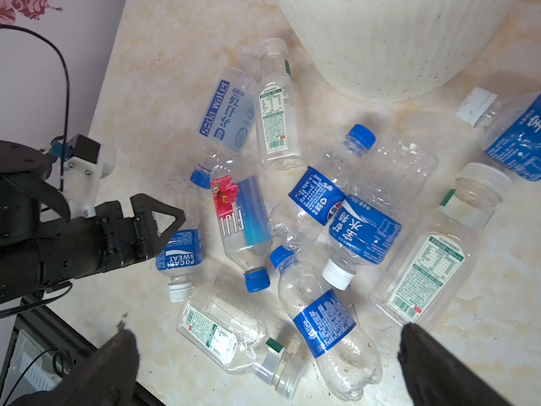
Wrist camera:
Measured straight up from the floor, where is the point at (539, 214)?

0.0 cm

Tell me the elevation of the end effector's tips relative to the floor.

25.6 cm

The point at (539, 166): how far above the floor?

4.8 cm

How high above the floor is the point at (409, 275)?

5.9 cm

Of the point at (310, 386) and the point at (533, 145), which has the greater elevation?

The point at (533, 145)

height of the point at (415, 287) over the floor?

6.0 cm

